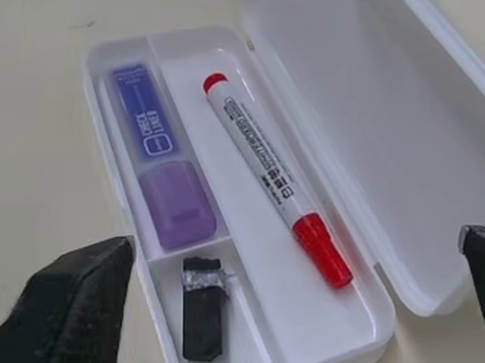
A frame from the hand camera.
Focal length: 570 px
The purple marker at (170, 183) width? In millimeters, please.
23 mm.
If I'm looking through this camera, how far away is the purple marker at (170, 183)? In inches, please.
10.2 in.
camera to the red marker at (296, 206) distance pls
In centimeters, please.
25.8 cm.
